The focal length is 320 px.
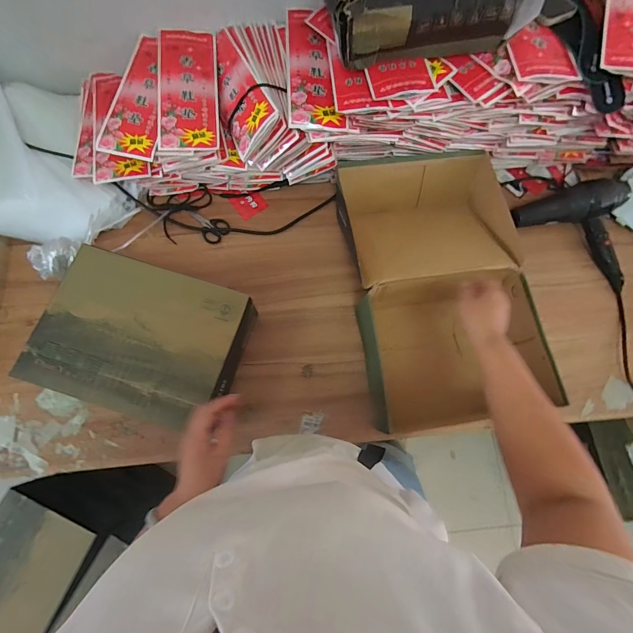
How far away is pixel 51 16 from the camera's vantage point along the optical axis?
0.73 m

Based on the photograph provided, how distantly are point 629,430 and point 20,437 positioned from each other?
5.229ft

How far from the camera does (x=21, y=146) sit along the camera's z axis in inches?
28.30

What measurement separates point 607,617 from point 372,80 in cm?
74.3

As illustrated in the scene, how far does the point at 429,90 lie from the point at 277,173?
1.118 ft

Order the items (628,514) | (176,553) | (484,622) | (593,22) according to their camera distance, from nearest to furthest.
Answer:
(484,622)
(176,553)
(593,22)
(628,514)

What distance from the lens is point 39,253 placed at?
634 mm

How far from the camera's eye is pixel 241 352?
667 millimetres

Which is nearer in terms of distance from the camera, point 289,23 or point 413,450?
point 289,23

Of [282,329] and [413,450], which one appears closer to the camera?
[282,329]

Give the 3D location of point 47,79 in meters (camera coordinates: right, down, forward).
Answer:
(-0.647, -0.571, 0.780)

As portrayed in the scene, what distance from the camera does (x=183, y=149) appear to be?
2.140 ft

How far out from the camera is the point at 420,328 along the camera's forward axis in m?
0.72

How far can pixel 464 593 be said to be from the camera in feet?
0.61

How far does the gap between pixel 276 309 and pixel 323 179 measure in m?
0.33

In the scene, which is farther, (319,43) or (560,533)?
(319,43)

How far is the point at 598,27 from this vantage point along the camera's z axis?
1.959 feet

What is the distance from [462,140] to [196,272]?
25.53 inches

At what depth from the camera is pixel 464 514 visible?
4.143 ft

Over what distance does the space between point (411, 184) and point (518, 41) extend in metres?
0.30

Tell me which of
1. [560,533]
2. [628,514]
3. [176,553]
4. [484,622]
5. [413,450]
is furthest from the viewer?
[413,450]

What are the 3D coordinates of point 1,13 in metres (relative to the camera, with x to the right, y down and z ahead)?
(-0.688, -0.662, 0.709)

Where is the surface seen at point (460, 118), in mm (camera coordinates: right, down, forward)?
(284, -392, 641)
